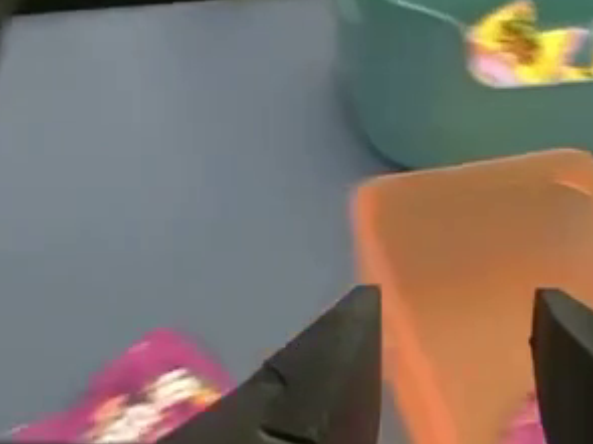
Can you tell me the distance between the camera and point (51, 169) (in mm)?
391

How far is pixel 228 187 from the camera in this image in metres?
0.381

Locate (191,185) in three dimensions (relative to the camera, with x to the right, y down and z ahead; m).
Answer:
(-0.057, -0.021, 0.382)

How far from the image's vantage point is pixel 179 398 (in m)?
0.288

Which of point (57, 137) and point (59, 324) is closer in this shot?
point (59, 324)

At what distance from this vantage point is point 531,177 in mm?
304

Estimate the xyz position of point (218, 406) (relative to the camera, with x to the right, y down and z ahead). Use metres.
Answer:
(-0.007, 0.018, 0.068)

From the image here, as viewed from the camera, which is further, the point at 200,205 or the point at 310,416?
the point at 200,205

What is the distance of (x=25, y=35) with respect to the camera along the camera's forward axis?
0.481 m

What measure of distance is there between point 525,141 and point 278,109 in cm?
16.0

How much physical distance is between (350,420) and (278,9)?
0.478 m

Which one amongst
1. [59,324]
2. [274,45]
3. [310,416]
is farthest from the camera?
[274,45]

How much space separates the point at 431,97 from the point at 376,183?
0.237 feet

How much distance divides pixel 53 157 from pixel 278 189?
130mm

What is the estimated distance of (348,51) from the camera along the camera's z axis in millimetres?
392

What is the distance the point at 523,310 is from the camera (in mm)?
315

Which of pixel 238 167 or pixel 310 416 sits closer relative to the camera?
pixel 310 416

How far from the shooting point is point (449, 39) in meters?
0.294

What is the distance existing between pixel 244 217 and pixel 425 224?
10.7 cm

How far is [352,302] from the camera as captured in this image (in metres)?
0.097

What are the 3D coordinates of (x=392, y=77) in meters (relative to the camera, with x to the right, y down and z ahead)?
(0.051, -0.076, 0.336)

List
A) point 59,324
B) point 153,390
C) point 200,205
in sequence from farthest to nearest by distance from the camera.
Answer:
point 200,205, point 59,324, point 153,390

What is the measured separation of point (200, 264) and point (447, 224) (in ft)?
0.415
